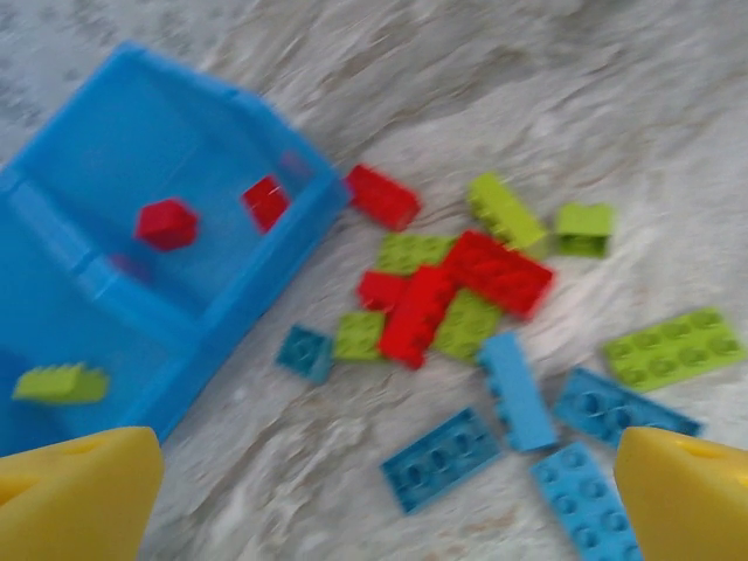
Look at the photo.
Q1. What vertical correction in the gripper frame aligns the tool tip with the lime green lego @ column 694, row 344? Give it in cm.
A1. down by 6.6 centimeters

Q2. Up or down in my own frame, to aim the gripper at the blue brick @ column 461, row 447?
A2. down

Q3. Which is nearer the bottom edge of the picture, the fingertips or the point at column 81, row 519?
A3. the point at column 81, row 519

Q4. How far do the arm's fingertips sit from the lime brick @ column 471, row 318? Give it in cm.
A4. 21.1 centimeters

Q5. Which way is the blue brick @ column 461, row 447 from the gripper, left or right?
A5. right

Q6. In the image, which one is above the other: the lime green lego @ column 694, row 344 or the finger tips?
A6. the lime green lego @ column 694, row 344

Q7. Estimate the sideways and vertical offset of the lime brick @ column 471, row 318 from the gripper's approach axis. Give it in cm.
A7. right by 5.6 centimeters, down by 7.7 centimeters

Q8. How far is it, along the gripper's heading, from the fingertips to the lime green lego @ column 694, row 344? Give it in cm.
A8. 14.2 centimeters

